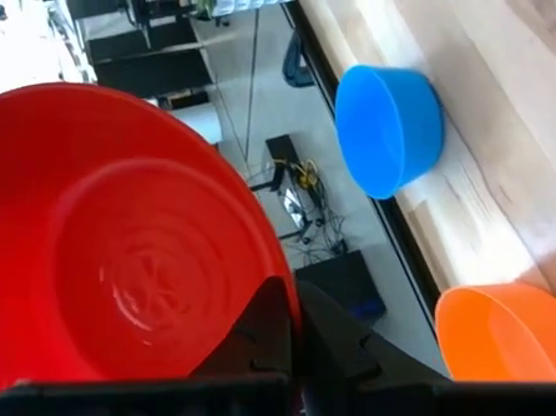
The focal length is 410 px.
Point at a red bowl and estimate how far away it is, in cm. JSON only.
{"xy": [76, 273], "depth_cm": 14.2}
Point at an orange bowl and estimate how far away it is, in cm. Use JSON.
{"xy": [514, 339], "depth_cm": 31.0}
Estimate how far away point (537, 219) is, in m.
0.263
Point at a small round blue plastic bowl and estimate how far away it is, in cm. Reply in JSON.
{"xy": [375, 128], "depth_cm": 40.1}
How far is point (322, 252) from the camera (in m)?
3.259
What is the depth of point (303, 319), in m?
0.085
